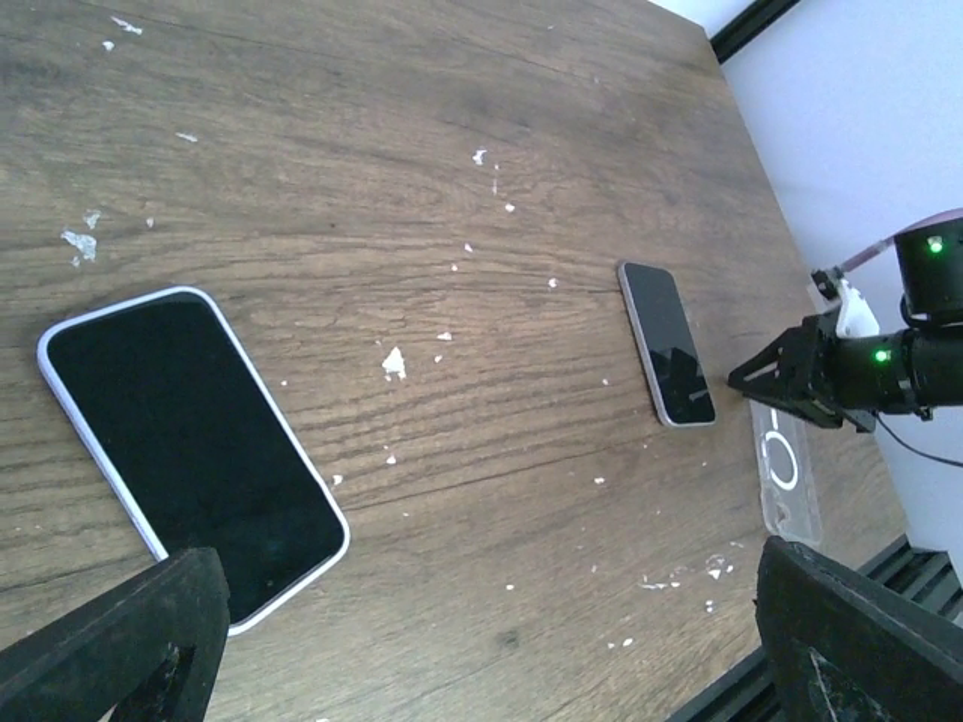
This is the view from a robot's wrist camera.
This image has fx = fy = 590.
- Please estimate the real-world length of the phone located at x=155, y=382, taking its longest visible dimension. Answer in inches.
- 5.9 inches
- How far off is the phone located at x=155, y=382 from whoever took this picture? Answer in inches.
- 10.2 inches
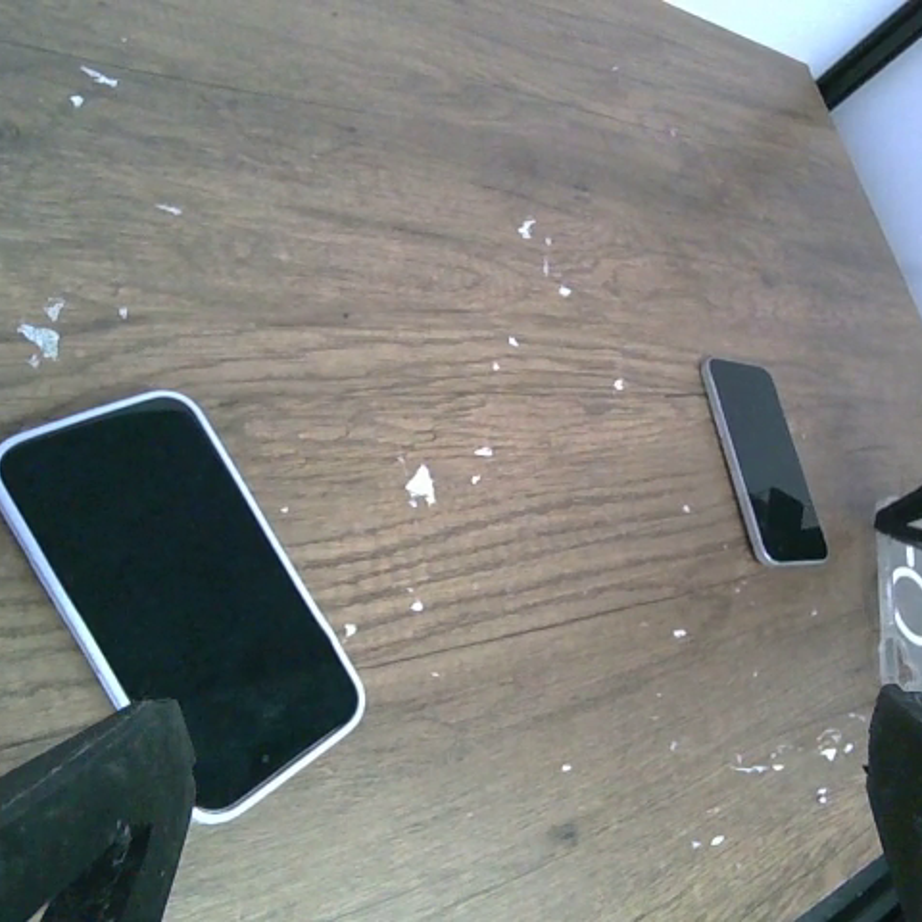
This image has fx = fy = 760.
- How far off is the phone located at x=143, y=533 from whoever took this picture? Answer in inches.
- 10.6 inches
